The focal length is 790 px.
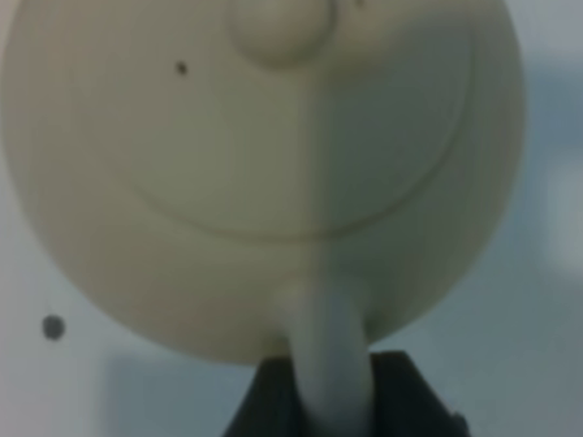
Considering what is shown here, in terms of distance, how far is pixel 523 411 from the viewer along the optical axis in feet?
0.840

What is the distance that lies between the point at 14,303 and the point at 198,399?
0.057m

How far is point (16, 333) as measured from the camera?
0.217 m

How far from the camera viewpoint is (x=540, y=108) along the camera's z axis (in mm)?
262

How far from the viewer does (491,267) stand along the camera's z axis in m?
0.255

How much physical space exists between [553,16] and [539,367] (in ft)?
0.383

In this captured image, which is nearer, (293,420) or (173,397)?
(293,420)

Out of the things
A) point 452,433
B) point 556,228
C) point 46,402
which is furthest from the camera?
point 556,228

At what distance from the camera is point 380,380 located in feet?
0.344

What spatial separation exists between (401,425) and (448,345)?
0.525ft

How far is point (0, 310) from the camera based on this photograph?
8.50 inches

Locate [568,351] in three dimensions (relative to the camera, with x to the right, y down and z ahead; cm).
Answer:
(9.0, 4.3, 26.1)

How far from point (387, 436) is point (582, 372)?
7.38 inches

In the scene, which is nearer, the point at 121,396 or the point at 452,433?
the point at 452,433

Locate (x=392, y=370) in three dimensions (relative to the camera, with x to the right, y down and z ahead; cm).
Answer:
(1.4, 2.1, 10.9)

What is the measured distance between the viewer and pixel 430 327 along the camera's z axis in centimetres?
24.6

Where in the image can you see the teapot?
(258, 102)

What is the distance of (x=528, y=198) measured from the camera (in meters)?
0.260
